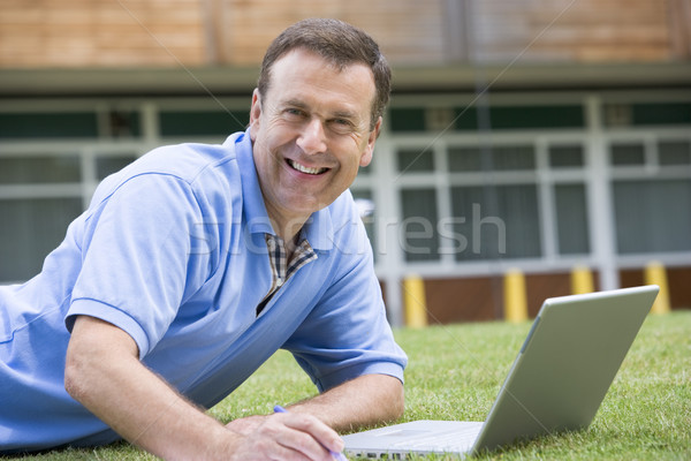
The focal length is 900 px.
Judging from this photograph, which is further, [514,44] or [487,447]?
[514,44]

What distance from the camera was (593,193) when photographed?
1575cm

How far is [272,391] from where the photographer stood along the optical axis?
4242 millimetres

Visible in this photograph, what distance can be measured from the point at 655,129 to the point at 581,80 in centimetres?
180

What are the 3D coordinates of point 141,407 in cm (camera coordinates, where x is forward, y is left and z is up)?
(210, 47, -41)

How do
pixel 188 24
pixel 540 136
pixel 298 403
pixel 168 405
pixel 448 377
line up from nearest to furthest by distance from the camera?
pixel 168 405 < pixel 298 403 < pixel 448 377 < pixel 188 24 < pixel 540 136

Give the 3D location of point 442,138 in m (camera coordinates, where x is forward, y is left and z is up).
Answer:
(15.12, -1.63, 1.53)

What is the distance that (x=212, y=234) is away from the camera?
251 centimetres

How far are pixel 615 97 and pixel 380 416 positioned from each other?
13.5 m

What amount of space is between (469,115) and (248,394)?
11619 mm

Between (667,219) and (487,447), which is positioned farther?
(667,219)

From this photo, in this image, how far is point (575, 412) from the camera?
8.47ft

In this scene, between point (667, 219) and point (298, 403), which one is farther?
point (667, 219)

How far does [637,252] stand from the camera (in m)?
16.0

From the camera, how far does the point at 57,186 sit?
1416 cm

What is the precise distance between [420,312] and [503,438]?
12286mm

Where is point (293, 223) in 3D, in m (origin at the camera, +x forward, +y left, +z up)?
(2.86, 0.17, 0.02)

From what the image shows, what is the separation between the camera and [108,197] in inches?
94.3

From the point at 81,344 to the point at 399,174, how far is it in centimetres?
1302

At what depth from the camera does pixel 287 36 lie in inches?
106

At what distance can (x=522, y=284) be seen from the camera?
49.7 feet

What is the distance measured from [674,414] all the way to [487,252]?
12701 mm

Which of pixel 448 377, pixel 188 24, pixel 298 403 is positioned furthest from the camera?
pixel 188 24
